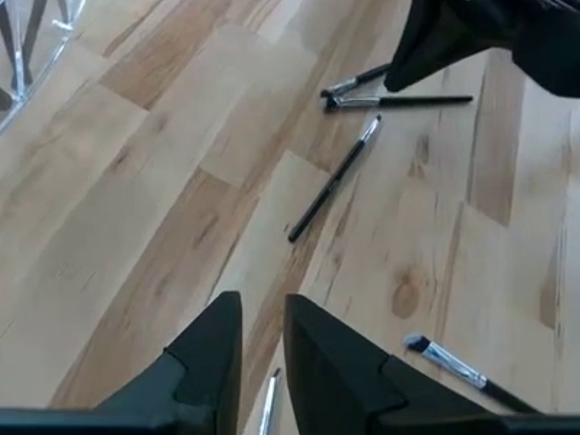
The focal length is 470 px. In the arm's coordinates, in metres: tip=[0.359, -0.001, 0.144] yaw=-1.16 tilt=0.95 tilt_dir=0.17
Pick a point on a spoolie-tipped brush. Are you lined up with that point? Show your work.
Spoolie-tipped brush: at (419, 342)
Going straight down, the gripper lands at: (159, 424)
Error right in the image ≈ 0.148 m
Error up in the image ≈ 0.051 m
Image right, in the arm's axes = (cos(yaw), sin(yaw)) = (cos(-1.16), sin(-1.16)) = (0.399, -0.917)
Image up, in the arm's axes = (-sin(yaw), cos(yaw)) = (0.917, 0.399)
Move = error right × image right + error up × image up = 0.148 × (0.399, -0.917) + 0.051 × (0.917, 0.399) = (0.106, -0.115) m
Target = tip + move = (0.359, -0.001) + (0.106, -0.115) = (0.465, -0.116) m
Distance to move = √(0.106² + (-0.115)²) = 0.156 m
Lined up (within 0.02 m)? 0.156 ≥ 0.02, so no
